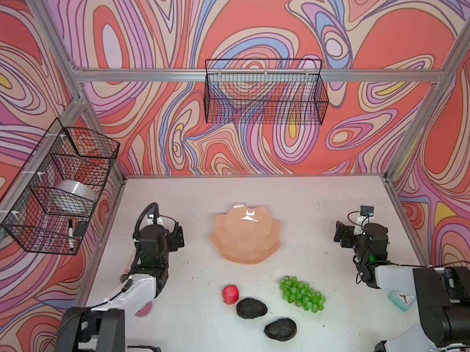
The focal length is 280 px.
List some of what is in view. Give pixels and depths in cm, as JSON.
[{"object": "red fake strawberry", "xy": [230, 294], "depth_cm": 84.9}, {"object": "dark fake avocado", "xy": [248, 308], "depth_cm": 82.1}, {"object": "green fake grape bunch", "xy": [300, 294], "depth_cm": 85.2}, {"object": "silver tape roll", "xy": [74, 188], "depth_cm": 75.3}]
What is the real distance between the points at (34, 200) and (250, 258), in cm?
63.2
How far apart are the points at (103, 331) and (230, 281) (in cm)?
52.5
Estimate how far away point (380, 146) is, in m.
1.183
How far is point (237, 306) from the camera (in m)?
0.842
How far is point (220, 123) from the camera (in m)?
1.092
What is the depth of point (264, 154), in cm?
120.4
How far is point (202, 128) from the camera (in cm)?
110.4
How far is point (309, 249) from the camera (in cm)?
101.3
